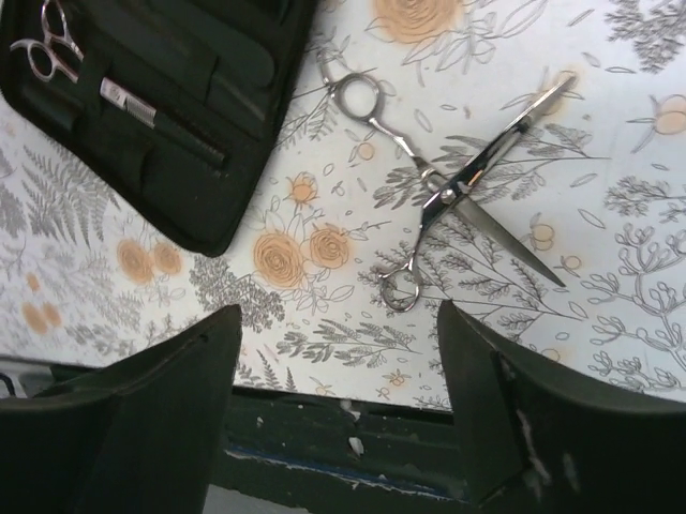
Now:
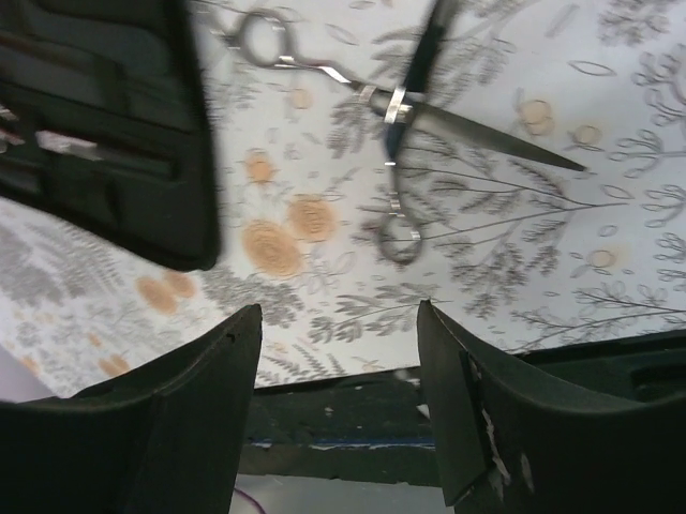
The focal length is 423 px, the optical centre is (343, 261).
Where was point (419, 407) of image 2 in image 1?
[351, 439]
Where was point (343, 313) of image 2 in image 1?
[320, 335]
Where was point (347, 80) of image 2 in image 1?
[413, 154]
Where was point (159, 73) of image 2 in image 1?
[256, 83]
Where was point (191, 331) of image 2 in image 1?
[154, 306]
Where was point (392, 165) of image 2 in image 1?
[421, 230]
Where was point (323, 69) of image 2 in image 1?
[396, 137]
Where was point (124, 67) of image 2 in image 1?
[223, 64]
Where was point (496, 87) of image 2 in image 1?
[523, 205]
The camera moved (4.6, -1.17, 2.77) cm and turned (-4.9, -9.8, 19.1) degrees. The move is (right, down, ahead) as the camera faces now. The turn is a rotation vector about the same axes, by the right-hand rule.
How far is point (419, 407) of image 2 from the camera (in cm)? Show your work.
In image 1: (351, 439)
Lens distortion: small
With the camera's turn undone = (351, 439) rotated by (4.9, 9.8, -19.1) degrees = (474, 379)
Parallax in x = 474 - 419 = 55 px
Pixels from centre = 474 - 343 = 131 px
Depth = (focal length * move right - pixels from centre * move ahead) / parallax = (423 * 4.6 - 131 * 2.77) / 55 = (1945.8 - 362.87) / 55 = 1582.93 / 55 = 28.8 cm
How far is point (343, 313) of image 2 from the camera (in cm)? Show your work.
In image 1: (320, 335)
Lens distortion: small
With the camera's turn undone = (320, 335) rotated by (4.9, 9.8, -19.1) degrees = (411, 291)
Parallax in x = 411 - 343 = 68 px
Pixels from centre = 411 - 343 = 68 px
Depth = (focal length * move right - pixels from centre * move ahead) / parallax = (423 * 4.6 - 68 * 2.77) / 68 = (1945.8 - 188.36) / 68 = 1757.44 / 68 = 25.8 cm
